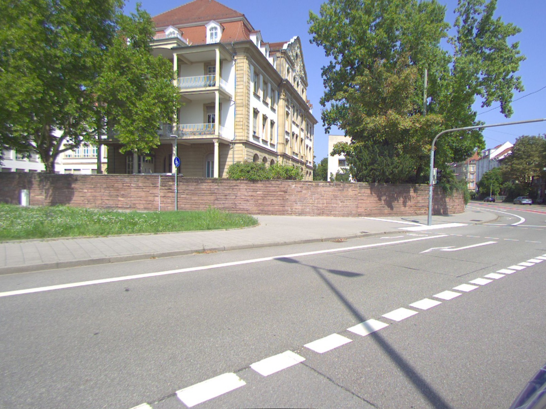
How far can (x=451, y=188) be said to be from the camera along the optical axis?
28.1 meters

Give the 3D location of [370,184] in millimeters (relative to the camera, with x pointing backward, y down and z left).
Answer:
(-23142, -1307, -6686)

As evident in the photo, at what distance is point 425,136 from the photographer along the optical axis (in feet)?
73.6

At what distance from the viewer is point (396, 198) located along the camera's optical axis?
24.2 metres

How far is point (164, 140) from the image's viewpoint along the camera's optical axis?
32.7m

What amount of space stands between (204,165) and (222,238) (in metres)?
25.2

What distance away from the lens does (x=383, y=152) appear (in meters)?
23.1

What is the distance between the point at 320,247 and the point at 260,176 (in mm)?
11846

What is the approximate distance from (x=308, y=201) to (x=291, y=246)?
11.7m

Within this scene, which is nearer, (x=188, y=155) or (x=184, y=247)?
(x=184, y=247)

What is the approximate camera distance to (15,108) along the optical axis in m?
18.9

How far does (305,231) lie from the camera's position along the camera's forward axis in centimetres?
1346

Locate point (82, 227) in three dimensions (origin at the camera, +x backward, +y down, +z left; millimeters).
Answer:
(-10635, 692, 5906)

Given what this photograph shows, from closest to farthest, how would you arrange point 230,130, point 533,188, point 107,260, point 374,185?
point 107,260 < point 374,185 < point 230,130 < point 533,188

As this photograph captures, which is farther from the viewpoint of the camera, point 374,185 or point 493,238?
point 374,185

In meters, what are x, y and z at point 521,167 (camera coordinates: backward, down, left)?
(-76.09, -8.18, -56.64)

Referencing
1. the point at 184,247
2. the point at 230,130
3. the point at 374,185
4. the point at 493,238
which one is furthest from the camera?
the point at 230,130

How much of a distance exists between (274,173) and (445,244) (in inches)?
491

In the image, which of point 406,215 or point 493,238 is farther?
point 406,215

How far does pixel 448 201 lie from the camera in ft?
92.8

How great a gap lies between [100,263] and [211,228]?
5309mm

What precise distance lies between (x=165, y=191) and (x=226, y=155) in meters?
13.1

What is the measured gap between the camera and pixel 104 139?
3450 centimetres
